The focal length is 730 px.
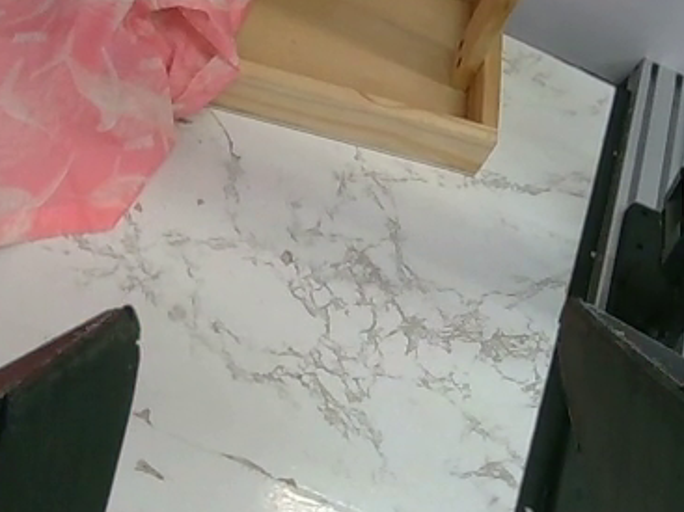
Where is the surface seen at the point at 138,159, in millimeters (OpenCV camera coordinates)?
(-154, -74, 553)

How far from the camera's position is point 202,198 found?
1.917ft

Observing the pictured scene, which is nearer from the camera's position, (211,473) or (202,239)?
(211,473)

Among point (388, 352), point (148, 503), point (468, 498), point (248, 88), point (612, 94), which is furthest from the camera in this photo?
point (612, 94)

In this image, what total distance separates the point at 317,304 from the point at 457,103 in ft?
0.835

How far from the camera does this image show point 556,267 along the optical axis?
0.633 meters

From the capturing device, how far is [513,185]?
2.182 feet

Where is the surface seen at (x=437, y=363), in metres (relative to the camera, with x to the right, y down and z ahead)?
(0.073, 0.083, 0.564)

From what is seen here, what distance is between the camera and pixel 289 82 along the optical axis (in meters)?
0.594

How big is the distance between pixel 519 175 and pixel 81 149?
1.248 ft

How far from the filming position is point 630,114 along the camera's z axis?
2.445 feet

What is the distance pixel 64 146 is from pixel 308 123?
7.87 inches

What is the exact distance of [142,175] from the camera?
1.840 feet

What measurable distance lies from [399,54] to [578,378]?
60.4cm

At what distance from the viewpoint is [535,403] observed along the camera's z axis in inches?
22.38

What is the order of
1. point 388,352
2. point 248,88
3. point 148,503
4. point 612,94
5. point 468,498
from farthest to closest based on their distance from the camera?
point 612,94, point 248,88, point 388,352, point 468,498, point 148,503

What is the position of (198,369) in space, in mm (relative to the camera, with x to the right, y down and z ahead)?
(-101, 80, 520)

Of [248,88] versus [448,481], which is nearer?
[448,481]

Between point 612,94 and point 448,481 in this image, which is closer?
point 448,481

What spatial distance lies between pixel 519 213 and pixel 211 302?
0.938 ft

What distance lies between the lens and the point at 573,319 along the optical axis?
0.142 m

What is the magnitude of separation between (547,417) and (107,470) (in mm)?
487

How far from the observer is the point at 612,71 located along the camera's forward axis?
2.688 feet
